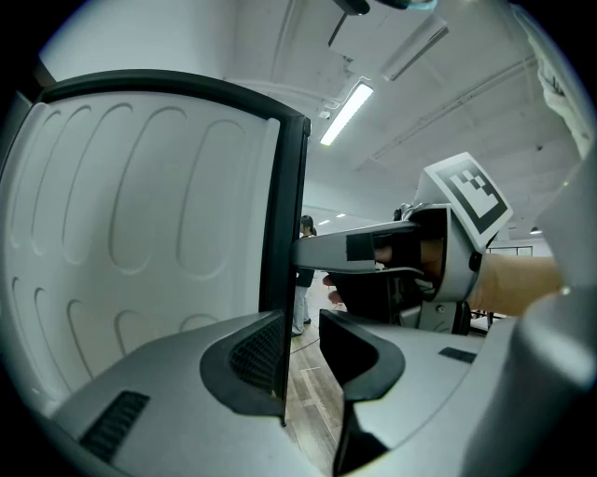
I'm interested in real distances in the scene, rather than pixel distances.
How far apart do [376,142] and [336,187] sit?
4.383 feet

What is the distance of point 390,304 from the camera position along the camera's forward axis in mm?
107

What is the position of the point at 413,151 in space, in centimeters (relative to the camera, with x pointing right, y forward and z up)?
(239.3, 221.7, 188.2)

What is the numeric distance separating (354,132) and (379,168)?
1.347 m

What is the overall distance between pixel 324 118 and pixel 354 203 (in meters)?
2.193

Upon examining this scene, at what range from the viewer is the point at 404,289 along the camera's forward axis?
0.349 feet

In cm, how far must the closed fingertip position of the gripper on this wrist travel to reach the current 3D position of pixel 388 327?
6.1

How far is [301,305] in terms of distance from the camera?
1.862 metres

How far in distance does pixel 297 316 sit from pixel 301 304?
0.674ft

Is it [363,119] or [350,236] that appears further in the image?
[363,119]

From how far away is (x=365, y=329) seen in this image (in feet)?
0.234

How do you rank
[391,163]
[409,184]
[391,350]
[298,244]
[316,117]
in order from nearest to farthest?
1. [391,350]
2. [298,244]
3. [316,117]
4. [391,163]
5. [409,184]

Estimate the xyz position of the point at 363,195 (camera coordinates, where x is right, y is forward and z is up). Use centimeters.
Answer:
(161.4, 336.9, 115.6)

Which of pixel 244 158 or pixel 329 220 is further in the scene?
pixel 329 220

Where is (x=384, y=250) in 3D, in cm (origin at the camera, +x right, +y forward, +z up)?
(6.3, 9.6, -0.8)

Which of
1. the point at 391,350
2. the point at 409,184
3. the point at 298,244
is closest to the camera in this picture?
the point at 391,350

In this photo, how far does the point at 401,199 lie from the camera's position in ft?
11.683

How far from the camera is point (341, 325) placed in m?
0.082

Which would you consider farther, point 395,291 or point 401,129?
point 401,129

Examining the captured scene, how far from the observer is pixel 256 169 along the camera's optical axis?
0.377 feet

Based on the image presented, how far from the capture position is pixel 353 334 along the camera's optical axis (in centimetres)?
7.0

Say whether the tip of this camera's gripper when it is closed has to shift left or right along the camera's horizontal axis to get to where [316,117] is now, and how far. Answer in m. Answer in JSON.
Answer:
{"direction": "right", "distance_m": 0.217}

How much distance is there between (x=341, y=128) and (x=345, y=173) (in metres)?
1.533

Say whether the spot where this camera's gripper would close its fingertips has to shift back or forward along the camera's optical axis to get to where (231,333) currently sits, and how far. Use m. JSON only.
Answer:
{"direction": "back", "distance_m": 0.048}

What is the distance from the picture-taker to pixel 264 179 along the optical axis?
11.8 cm

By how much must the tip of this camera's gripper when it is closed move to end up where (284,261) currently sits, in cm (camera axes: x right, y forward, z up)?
(-2.2, 1.2, 3.5)

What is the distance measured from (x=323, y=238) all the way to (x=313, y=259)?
18 mm
